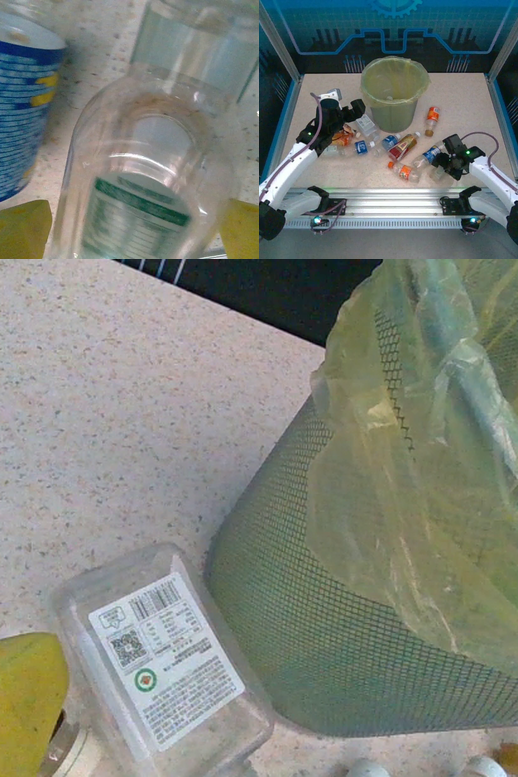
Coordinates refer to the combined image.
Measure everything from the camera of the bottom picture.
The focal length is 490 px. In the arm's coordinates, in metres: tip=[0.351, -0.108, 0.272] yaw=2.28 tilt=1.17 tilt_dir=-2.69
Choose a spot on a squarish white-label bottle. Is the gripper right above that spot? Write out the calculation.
Squarish white-label bottle: at (167, 665)
Going straight down, the gripper lands at: (84, 766)
Gap right in the picture ≈ 0.029 m
Gap up in the picture ≈ 0.051 m
Picture right, in the arm's axes = (cos(yaw), sin(yaw)) = (cos(2.28), sin(2.28)) = (-0.651, 0.759)
Picture up, in the arm's axes = (-sin(yaw), cos(yaw)) = (-0.759, -0.651)
Move = gap right * picture right + gap up * picture up = 0.029 * (-0.651, 0.759) + 0.051 * (-0.759, -0.651) = (-0.058, -0.011) m
New position = tip + move = (0.351, -0.108) + (-0.058, -0.011) = (0.293, -0.119) m
Distance to move = sqrt((-0.058)^2 + (-0.011)^2) = 0.059 m
Lined up (within 0.02 m)? 0.059 >= 0.02, so no
